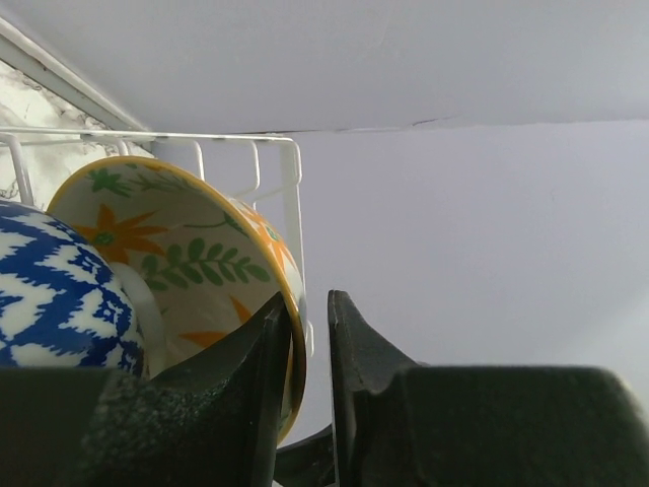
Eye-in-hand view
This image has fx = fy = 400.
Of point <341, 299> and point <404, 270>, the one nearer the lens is point <341, 299>.
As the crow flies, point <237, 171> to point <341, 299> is 54.8 cm.
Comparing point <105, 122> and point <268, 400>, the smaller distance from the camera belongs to point <268, 400>.
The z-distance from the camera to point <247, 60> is 40.4 cm.
